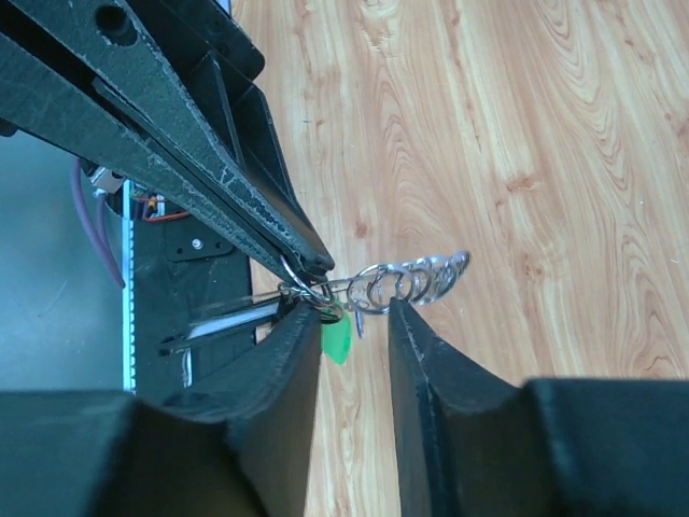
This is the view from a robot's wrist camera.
Is the spot at pixel x=131, y=137 or is the spot at pixel x=323, y=210 the farther one from the camera? Tell me briefly.
=> The spot at pixel x=323, y=210 is further.
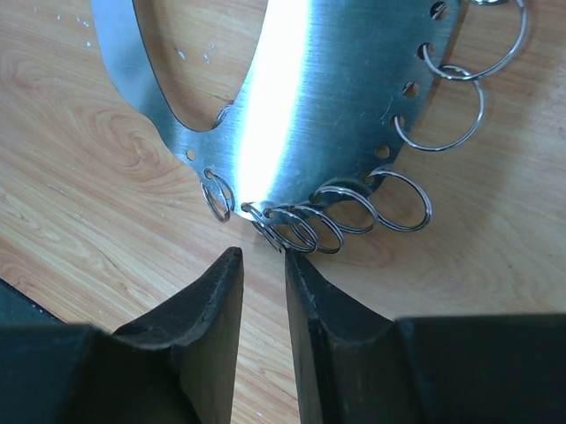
Is the spot at pixel x=52, y=64 or is the spot at pixel x=500, y=147 the farther one from the camera? Tell me briefly.
=> The spot at pixel x=52, y=64 is further.
